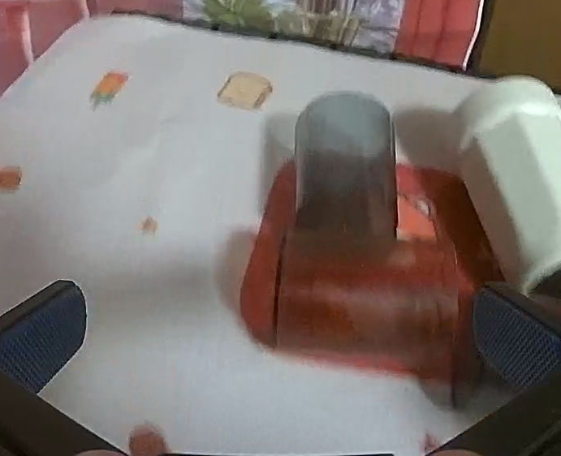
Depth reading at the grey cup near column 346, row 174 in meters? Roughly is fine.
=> 0.36
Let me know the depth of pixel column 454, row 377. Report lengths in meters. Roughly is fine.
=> 0.32
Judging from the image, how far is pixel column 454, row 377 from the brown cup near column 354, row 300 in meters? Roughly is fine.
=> 0.08
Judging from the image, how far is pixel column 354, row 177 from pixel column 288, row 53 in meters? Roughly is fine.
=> 0.23
